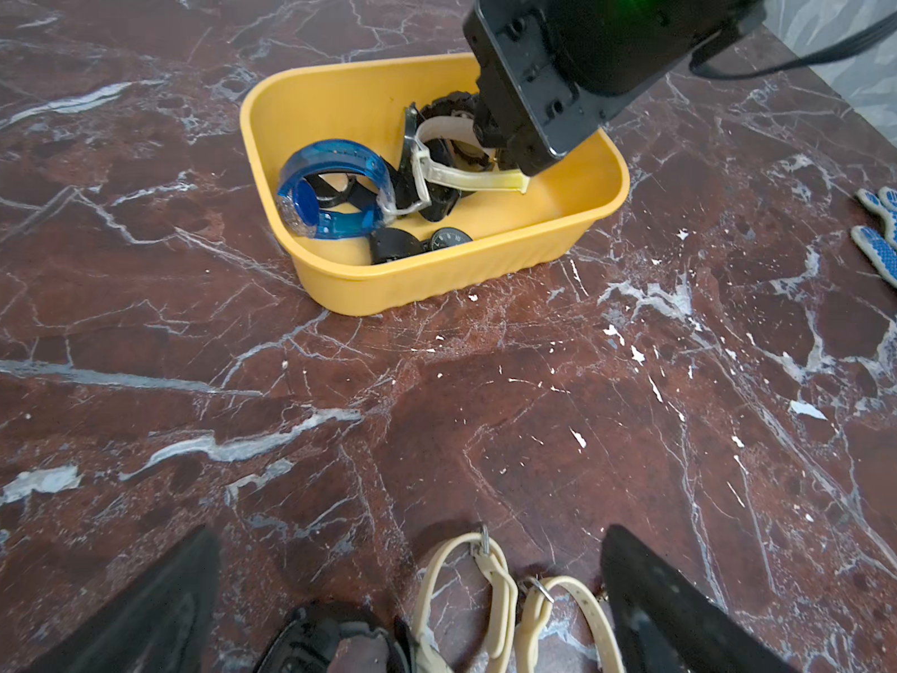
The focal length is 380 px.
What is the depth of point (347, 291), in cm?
21.3
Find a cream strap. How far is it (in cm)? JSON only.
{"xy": [540, 601], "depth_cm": 18.6}
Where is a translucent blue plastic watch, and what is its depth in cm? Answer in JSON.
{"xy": [327, 155], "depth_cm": 22.2}
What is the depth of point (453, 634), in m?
0.19
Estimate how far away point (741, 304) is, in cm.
31.6
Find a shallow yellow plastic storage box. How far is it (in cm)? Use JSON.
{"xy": [346, 101], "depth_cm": 27.9}
